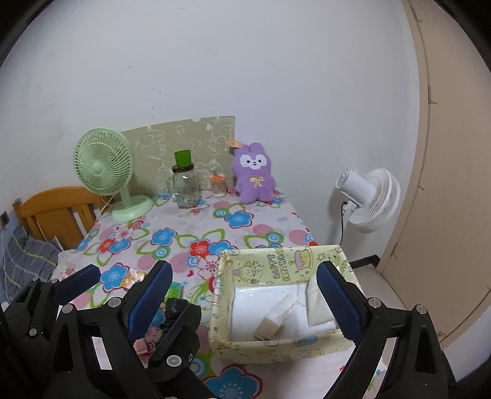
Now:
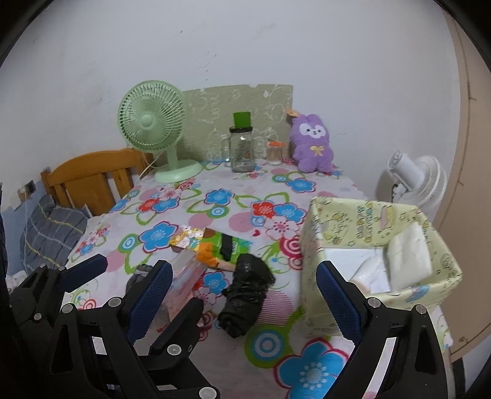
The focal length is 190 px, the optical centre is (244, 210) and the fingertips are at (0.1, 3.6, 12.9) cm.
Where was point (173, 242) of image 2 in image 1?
[123, 285]
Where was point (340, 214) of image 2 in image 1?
[251, 261]
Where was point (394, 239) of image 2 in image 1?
[312, 278]
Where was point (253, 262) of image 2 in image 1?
[177, 305]
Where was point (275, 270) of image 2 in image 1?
[202, 307]
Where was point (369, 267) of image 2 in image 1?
[283, 306]
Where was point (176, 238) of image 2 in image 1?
[125, 281]
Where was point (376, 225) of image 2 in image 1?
[292, 266]
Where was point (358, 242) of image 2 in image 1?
[276, 281]
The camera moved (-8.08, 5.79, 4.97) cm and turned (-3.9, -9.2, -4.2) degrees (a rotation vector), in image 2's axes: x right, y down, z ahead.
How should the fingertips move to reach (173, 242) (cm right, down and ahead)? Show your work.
Same point in image 1: (123, 285)
Lens distortion: too large to triangulate
Depth by eye: about 29.5 cm
Right of the camera: about -11.7 cm
Down from the camera: about 5.4 cm
From the fingertips = (right, down, depth) - fingertips = (-11.7, 5.4, 29.5) - (0.1, 3.6, 12.9) = (-11.8, 1.8, 16.6) cm
Between the fingers? no
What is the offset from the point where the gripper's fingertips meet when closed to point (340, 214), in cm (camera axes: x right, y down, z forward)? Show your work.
Same point in image 1: (251, 261)
Lens distortion: too large to triangulate
Depth by eye: about 23.8 cm
Right of the camera: about 13.3 cm
Down from the camera: about 0.5 cm
From the fingertips = (right, down, depth) - fingertips = (13.3, 0.5, 23.8) - (0.1, 3.6, 12.9) = (13.2, -3.1, 10.9) cm
Between the fingers? no
